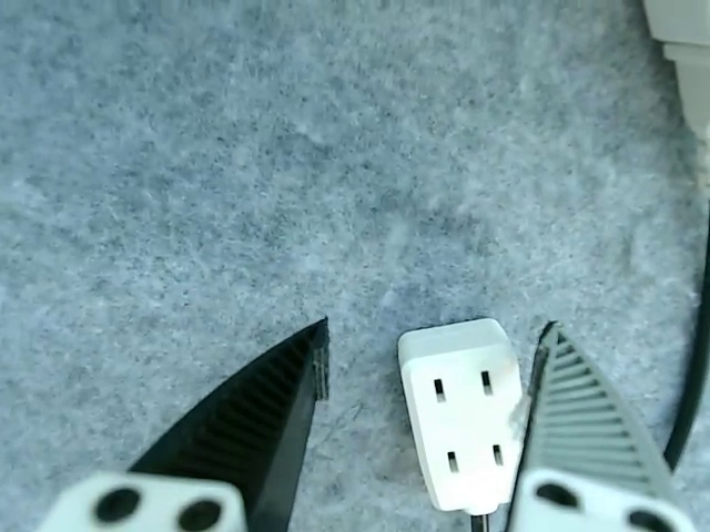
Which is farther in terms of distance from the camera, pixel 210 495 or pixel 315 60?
pixel 315 60

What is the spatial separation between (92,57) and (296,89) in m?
0.047

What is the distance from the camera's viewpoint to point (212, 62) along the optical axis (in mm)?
118

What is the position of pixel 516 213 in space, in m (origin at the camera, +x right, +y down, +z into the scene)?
(0.043, -0.014, 0.132)

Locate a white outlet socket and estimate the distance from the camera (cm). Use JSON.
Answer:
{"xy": [462, 410], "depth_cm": 12.8}

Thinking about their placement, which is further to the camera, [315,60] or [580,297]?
[580,297]

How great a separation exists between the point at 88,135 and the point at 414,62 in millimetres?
80

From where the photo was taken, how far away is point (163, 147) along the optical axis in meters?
0.123

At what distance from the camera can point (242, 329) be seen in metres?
0.139

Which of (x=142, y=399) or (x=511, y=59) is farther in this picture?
(x=142, y=399)

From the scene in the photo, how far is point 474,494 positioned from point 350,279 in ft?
0.220

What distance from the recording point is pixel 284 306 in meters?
0.137

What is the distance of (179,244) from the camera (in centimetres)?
13.0

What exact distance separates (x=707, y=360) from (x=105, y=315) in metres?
0.172

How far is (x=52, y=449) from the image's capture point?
0.148 metres

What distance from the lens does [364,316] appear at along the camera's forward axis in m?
0.139

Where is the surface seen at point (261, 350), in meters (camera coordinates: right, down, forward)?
(-0.026, 0.024, 0.141)

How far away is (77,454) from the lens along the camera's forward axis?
0.149 m
